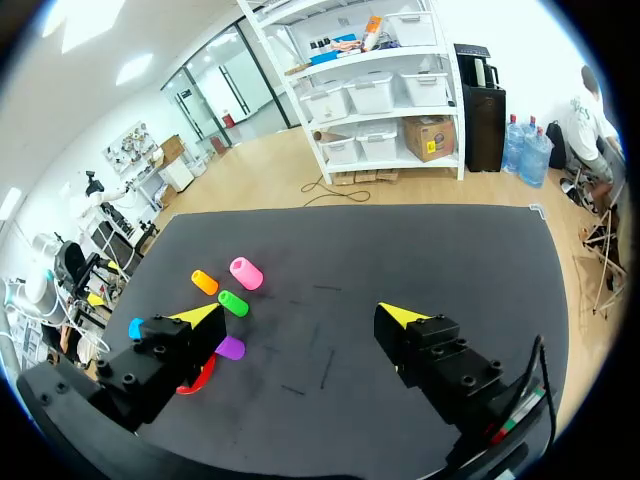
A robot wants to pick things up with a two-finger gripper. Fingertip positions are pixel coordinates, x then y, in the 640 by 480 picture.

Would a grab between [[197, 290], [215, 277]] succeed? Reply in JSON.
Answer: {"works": true}

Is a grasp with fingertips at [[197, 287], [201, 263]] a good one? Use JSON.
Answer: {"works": false, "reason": "slips"}

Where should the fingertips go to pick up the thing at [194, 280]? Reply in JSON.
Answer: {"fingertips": [[199, 293], [213, 274]]}

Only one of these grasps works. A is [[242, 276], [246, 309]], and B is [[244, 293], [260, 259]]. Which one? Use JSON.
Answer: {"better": "B", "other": "finger_hits_object"}

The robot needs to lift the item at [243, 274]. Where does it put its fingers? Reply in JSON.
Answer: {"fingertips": [[237, 287], [258, 263]]}

